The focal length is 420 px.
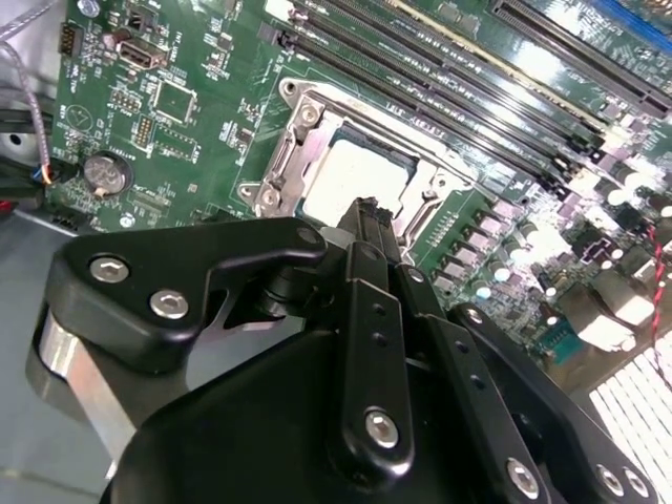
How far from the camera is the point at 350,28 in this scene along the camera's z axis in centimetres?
16.7

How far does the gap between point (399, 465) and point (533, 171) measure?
0.172 m

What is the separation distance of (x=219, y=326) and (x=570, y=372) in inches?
8.74

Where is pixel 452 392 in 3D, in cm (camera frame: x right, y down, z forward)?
(2.3, 2.8, 8.2)

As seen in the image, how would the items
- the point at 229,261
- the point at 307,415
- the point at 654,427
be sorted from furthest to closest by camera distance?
the point at 654,427, the point at 229,261, the point at 307,415

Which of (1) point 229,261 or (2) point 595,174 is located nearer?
(1) point 229,261

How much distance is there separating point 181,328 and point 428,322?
0.192 ft

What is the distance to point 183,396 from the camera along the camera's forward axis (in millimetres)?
66

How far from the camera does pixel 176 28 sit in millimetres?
173

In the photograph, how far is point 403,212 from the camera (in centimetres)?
20.7

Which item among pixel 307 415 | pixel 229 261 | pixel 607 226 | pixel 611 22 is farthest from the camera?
pixel 607 226

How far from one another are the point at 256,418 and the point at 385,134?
0.497ft

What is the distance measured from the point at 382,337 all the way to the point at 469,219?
0.143m

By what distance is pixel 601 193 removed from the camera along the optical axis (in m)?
0.202

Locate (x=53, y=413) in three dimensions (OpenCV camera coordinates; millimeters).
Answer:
(-105, 61, 153)

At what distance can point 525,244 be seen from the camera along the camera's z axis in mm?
218

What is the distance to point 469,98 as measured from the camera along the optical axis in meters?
0.179

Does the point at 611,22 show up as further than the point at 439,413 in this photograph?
Yes

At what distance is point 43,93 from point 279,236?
0.179 metres

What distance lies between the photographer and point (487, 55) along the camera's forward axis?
17.1 cm

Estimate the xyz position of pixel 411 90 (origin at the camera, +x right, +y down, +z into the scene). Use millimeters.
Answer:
(33, -68, 179)

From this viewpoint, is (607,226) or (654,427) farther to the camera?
(607,226)

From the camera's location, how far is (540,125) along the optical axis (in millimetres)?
184
